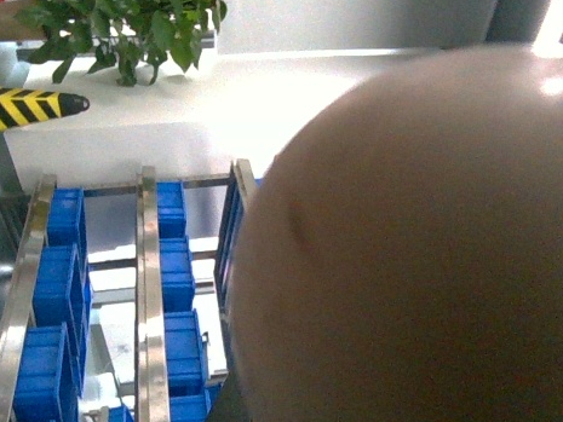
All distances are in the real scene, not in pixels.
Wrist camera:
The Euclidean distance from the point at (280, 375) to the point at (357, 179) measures 1 inch.
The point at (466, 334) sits 2 inches from the camera.
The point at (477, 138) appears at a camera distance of 2 inches.
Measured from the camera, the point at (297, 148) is 3 inches away.
